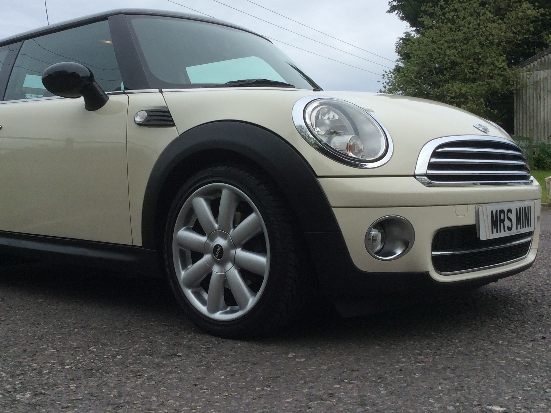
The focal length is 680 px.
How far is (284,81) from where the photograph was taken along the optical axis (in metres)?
3.76

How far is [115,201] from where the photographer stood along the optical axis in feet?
10.6

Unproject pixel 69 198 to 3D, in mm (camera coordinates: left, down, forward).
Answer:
(1054, -41, 3435)

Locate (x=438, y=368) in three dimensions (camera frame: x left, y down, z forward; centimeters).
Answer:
(-58, 57, 248)

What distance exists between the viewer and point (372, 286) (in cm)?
265

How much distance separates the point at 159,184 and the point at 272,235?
642mm

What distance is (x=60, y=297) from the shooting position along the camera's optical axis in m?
3.95

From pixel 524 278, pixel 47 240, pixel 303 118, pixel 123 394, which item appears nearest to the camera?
pixel 123 394

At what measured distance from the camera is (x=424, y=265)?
8.69 feet

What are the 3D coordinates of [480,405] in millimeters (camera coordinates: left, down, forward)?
(-617, 600, 2108)

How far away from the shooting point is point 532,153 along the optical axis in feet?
88.9

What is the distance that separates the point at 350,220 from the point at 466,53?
104 feet

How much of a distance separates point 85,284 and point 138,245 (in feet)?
4.49

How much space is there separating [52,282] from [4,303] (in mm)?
699

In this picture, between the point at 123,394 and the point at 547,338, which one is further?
the point at 547,338

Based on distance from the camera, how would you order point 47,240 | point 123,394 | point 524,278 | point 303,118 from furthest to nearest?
point 524,278 > point 47,240 > point 303,118 > point 123,394

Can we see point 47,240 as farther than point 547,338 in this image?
Yes

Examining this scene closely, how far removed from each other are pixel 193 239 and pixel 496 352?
1287 millimetres

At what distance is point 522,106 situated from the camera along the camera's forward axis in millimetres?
31997

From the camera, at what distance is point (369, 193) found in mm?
2576

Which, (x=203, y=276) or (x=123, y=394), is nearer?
(x=123, y=394)

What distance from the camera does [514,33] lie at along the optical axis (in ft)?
109

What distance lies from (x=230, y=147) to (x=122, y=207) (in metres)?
0.72
